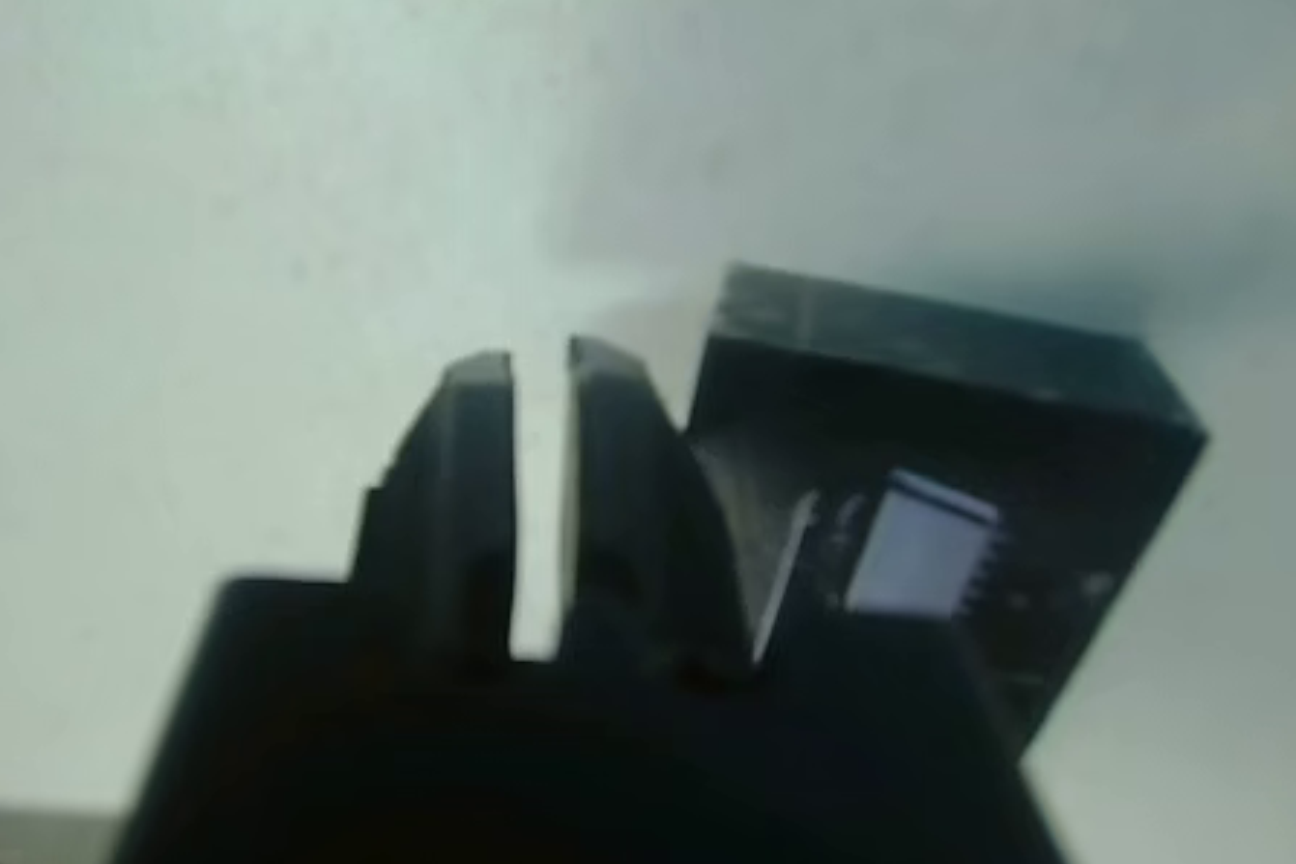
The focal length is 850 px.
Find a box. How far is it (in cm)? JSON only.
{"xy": [911, 459], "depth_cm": 9.9}
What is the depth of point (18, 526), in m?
0.201
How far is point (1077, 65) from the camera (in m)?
0.099
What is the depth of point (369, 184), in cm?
13.3
